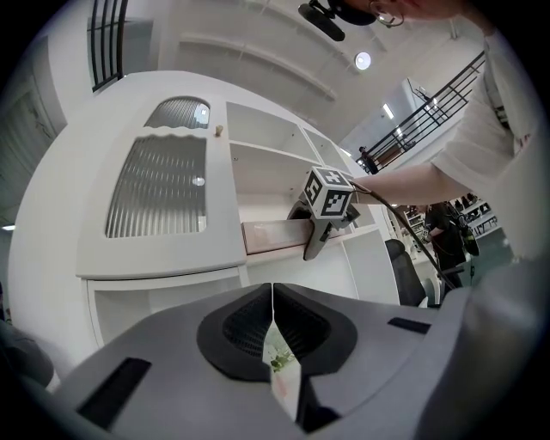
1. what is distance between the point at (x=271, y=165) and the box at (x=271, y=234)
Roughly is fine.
About 292 millimetres.
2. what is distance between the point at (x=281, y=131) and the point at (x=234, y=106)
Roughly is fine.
About 277 millimetres.
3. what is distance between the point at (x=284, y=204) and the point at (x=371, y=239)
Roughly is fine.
About 506 millimetres.
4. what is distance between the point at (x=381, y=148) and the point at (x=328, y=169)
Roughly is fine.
About 6636 millimetres.
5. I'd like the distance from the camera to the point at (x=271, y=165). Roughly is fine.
I'd say 438 millimetres.
